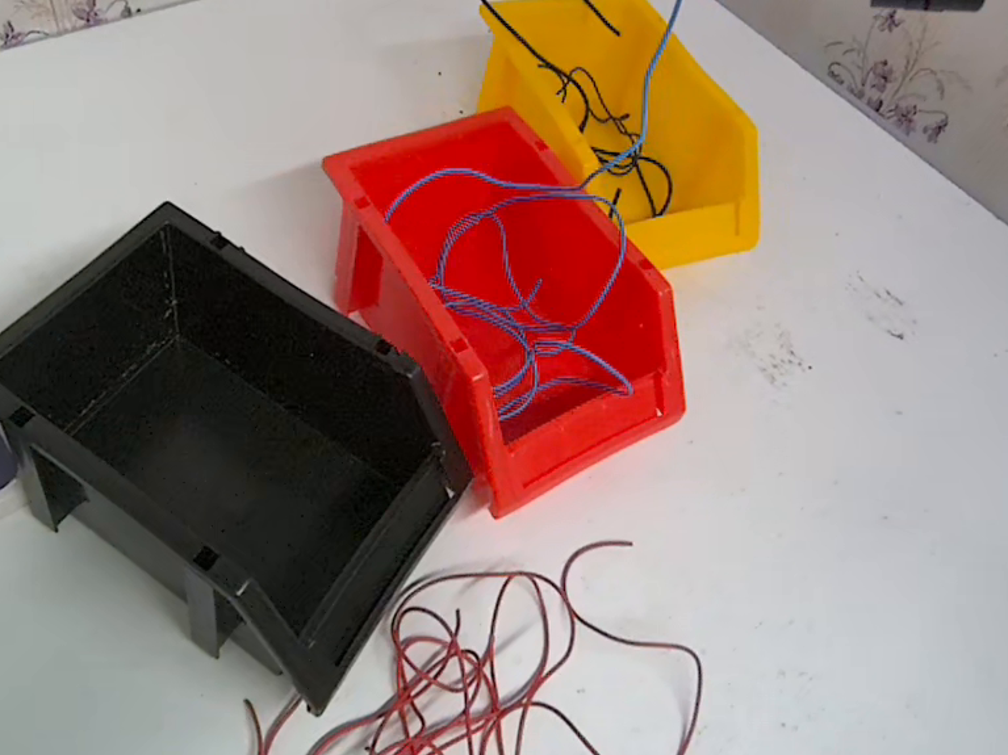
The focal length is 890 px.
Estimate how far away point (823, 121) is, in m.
0.681
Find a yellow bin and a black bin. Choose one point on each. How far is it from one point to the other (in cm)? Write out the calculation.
Yellow bin: at (521, 87), depth ~ 52.8 cm
Black bin: at (233, 431), depth ~ 42.7 cm
Gap across the image ~ 23.4 cm
Depth gap = 52.8 - 42.7 = 10.1 cm
Total distance = sqrt(gap across the image**2 + depth gap**2) = sqrt(23.4**2 + 10.1**2) = 25.5 cm
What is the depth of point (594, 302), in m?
0.473
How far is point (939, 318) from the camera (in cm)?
57.1
